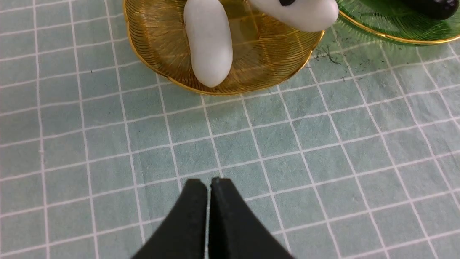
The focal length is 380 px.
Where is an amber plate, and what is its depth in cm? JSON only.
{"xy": [273, 47], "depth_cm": 49.1}
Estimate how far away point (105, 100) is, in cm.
45.8
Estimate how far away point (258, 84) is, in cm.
45.0
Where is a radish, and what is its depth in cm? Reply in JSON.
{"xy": [204, 13], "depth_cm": 44.5}
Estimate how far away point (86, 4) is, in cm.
52.0
